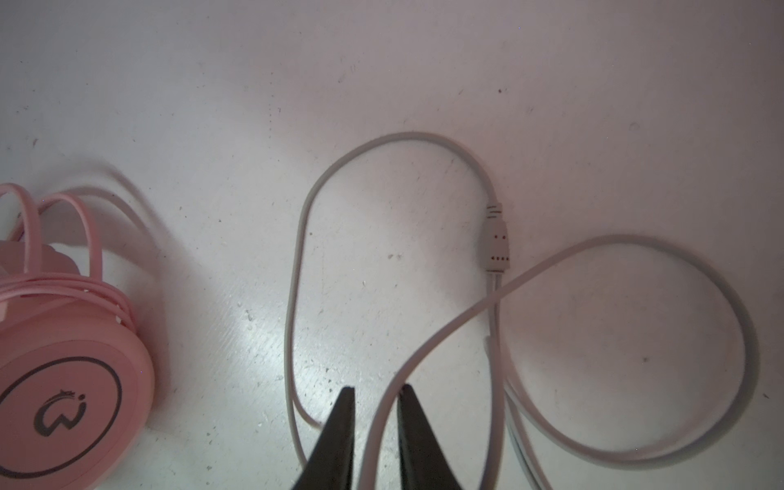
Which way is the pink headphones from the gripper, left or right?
Left
